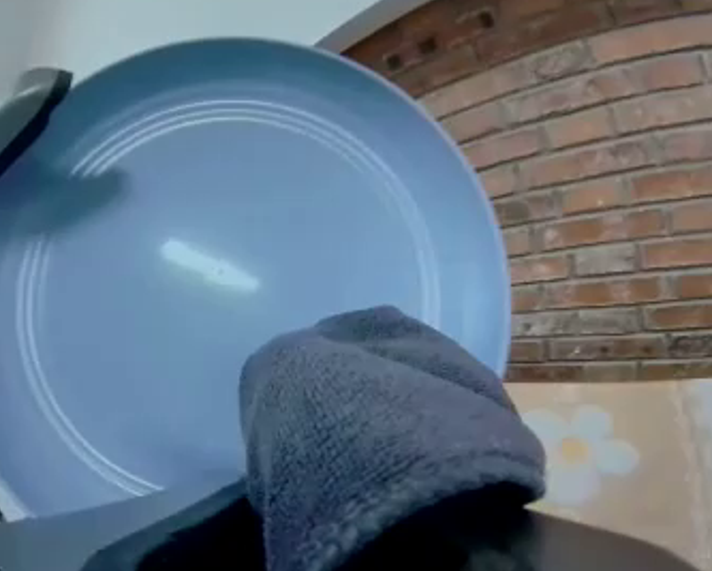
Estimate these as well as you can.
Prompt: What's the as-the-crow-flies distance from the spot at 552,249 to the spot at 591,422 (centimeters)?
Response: 33.1 cm

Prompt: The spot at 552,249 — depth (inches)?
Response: 24.0 in

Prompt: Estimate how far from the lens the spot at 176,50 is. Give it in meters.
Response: 0.132 m

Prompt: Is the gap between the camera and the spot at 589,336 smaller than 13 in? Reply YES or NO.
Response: NO

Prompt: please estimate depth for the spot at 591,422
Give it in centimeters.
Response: 43.0 cm

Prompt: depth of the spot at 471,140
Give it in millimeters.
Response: 620 mm

